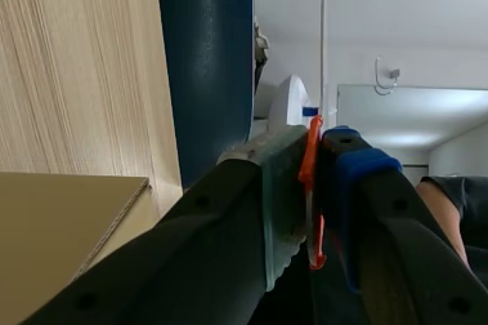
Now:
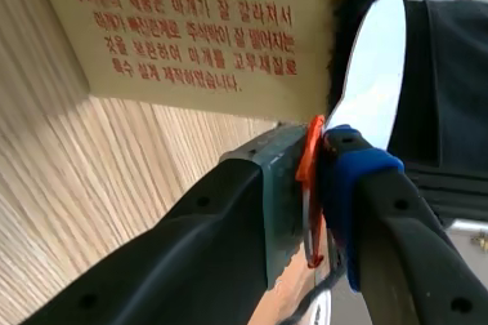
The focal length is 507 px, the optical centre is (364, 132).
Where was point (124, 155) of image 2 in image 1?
out of view
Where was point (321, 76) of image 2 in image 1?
out of view
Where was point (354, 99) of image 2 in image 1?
out of view
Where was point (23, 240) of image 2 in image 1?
out of view
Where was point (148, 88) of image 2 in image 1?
out of view
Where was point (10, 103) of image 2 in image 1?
out of view
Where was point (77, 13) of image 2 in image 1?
out of view
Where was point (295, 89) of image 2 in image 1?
out of view
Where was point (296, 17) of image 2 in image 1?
out of view
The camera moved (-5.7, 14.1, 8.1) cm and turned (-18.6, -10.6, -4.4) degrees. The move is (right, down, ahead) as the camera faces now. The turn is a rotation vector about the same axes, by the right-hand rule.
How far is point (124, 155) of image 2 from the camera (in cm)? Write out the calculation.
Match in image 1: out of view, so can't triangulate
Depth ≈ 22.1 cm
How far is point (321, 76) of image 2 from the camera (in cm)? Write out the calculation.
Match in image 1: out of view, so can't triangulate
Depth ≈ 16.1 cm
